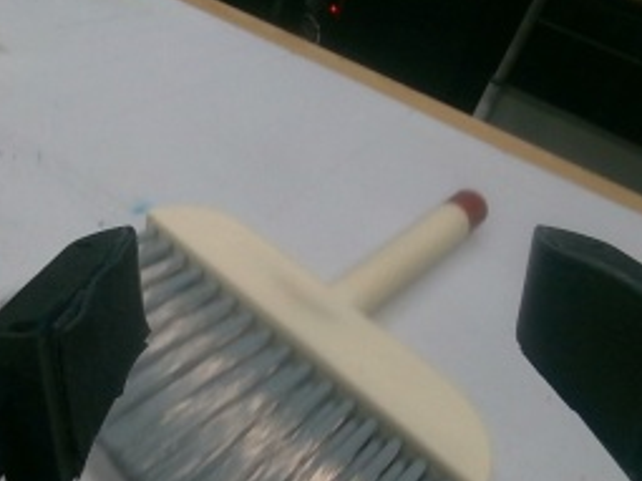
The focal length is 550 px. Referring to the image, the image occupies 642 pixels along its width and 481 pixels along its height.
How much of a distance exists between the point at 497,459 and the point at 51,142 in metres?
0.256

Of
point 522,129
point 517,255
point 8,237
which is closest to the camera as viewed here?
point 8,237

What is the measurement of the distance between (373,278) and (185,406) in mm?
104

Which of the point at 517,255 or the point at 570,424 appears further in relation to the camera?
the point at 517,255

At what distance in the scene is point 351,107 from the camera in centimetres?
42.5

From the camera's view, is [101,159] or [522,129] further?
[522,129]

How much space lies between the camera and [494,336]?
10.24 inches

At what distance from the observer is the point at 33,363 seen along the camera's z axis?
0.063 metres

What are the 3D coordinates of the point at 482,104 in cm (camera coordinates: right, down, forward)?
(47.6, -40.4, 165.7)

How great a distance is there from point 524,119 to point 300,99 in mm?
1415

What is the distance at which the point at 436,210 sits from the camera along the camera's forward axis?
0.293 m

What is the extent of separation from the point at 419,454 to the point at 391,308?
0.293ft

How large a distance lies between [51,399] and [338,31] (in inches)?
84.60

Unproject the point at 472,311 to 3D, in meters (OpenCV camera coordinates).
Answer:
(0.073, 0.034, 0.270)

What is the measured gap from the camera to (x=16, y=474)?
2.60 inches

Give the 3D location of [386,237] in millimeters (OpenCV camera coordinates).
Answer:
(35, -1, 297)

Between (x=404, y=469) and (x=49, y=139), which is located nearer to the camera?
(x=404, y=469)

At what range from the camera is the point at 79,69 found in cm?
35.1

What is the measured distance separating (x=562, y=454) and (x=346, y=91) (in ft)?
1.040

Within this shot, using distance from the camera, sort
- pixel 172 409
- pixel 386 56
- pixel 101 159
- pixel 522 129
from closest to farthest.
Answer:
pixel 172 409
pixel 101 159
pixel 522 129
pixel 386 56

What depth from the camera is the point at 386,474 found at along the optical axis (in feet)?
0.552

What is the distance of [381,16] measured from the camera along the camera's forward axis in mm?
1912

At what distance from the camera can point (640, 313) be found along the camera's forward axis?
7.6 centimetres
